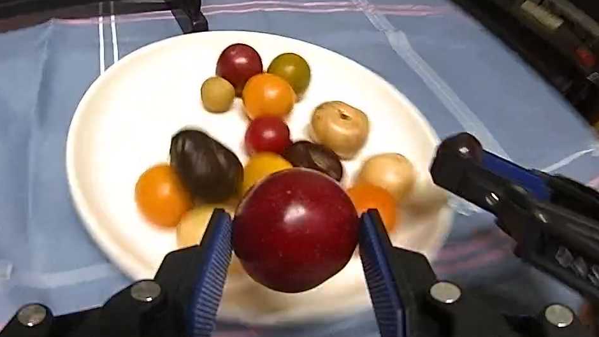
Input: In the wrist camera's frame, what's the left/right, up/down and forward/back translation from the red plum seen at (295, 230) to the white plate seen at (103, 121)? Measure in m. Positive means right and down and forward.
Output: -0.128, -0.028, +0.136
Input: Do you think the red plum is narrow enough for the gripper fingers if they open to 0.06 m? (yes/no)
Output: Yes
